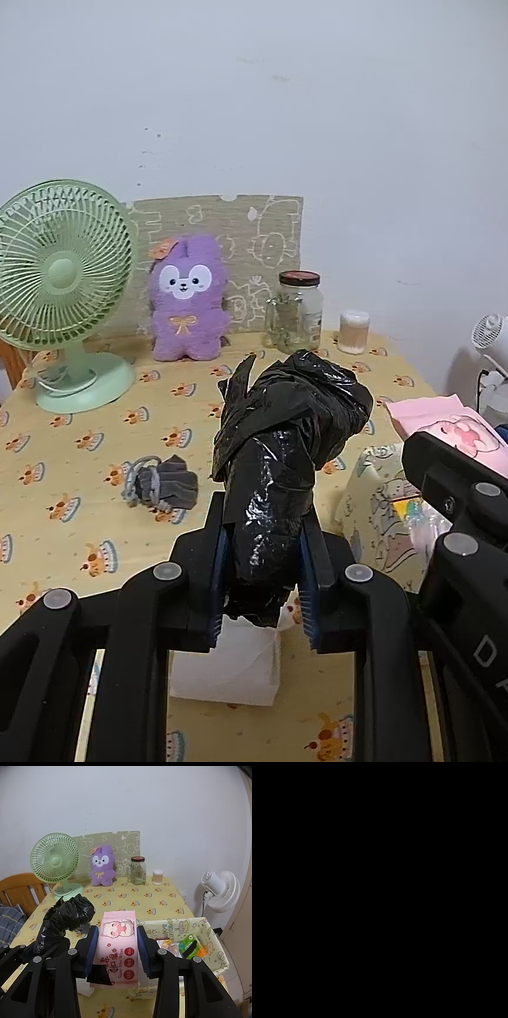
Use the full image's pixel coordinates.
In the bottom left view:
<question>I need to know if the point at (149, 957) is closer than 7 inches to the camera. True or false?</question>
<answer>true</answer>
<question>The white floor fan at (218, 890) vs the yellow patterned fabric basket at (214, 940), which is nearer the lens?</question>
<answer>the yellow patterned fabric basket</answer>
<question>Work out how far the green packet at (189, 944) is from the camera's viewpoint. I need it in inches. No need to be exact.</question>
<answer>10 inches</answer>
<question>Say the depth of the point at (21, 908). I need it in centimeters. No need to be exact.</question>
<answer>77 centimeters</answer>
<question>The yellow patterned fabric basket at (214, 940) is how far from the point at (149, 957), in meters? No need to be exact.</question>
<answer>0.23 meters</answer>
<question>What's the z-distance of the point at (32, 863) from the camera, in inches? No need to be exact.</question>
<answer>14 inches</answer>
